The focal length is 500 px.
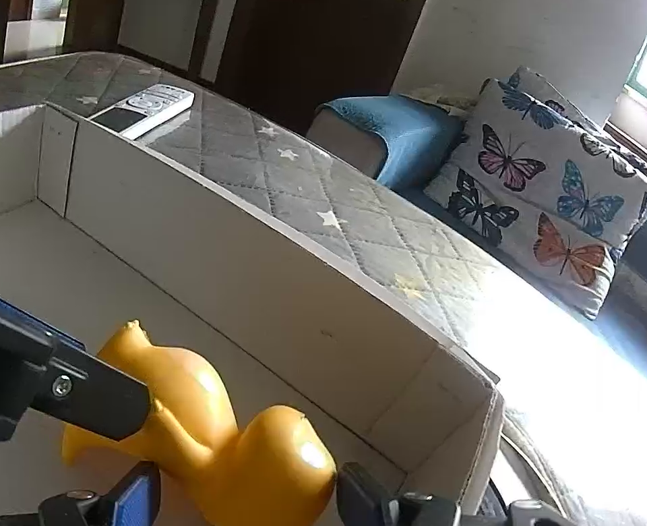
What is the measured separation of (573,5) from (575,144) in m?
0.617

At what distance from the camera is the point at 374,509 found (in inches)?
3.83

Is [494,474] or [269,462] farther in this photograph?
[494,474]

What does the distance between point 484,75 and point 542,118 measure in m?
0.434

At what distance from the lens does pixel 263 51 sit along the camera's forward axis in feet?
7.690

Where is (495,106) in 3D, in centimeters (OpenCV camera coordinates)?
(52.9, -48.5, 141.9)

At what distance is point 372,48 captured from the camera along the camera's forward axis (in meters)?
2.080

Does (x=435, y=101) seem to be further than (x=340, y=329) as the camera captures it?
Yes

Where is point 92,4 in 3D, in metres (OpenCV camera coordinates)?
(-1.235, -1.561, 2.408)

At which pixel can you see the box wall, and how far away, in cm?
(249, 262), 22.4 cm

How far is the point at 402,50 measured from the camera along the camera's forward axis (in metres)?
1.835

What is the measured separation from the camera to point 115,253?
26.1 cm

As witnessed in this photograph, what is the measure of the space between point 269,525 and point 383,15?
2.226 m

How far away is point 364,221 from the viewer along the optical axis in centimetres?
41.3

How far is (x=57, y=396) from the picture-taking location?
0.093 metres

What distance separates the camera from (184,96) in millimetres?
479

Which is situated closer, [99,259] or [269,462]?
[269,462]

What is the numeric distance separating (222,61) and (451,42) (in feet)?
3.747

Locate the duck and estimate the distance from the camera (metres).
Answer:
[269,485], 0.130 metres
